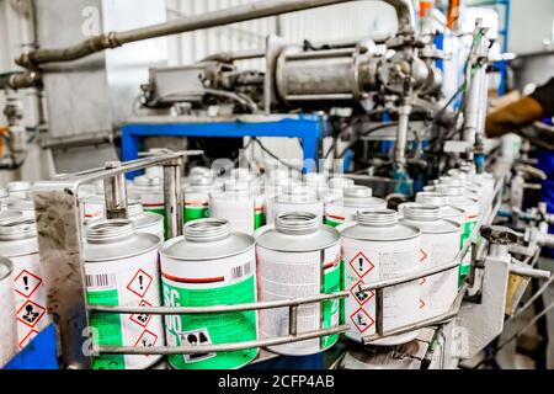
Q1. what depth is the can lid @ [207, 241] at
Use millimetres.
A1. 628 millimetres

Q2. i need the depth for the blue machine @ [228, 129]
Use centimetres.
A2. 146.1 centimetres

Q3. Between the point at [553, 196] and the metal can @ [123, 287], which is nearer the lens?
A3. the metal can @ [123, 287]

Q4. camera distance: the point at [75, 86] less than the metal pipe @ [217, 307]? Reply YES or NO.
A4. NO

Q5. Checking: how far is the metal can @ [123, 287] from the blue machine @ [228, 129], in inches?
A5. 36.2 inches

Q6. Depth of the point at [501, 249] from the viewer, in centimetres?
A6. 72.7 centimetres

